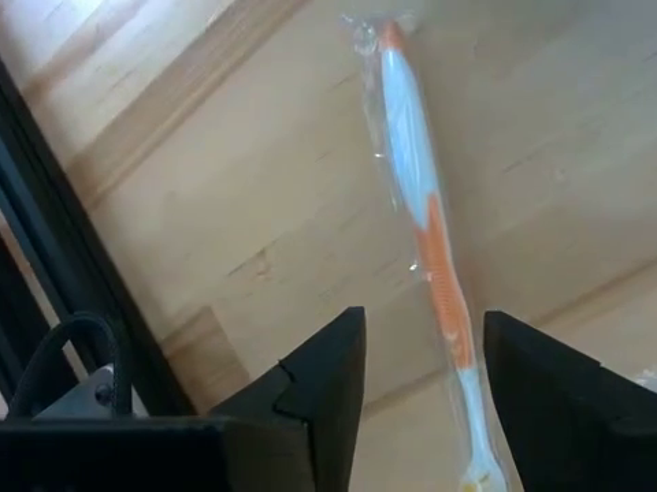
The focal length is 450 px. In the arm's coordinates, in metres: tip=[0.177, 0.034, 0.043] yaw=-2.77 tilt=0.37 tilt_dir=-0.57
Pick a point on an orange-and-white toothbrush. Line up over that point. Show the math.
Orange-and-white toothbrush: at (414, 178)
Spot straight below the gripper: (444, 297)
Error right in the picture ≈ -0.011 m
Error up in the picture ≈ 0.042 m
Picture right, in the arm's axes = (cos(yaw), sin(yaw)) = (cos(-2.77), sin(-2.77)) = (-0.932, -0.363)
Picture up, in the arm's axes = (-sin(yaw), cos(yaw)) = (0.363, -0.932)
Move = error right * picture right + error up * picture up = -0.011 * (-0.932, -0.363) + 0.042 * (0.363, -0.932) = (0.025, -0.035) m
Target = tip + move = (0.177, 0.034) + (0.025, -0.035) = (0.202, -0.001) m
Length of the move = sqrt(0.025^2 + (-0.035)^2) = 0.043 m
Already lined up (within 0.02 m)? 0.043 >= 0.02, so no
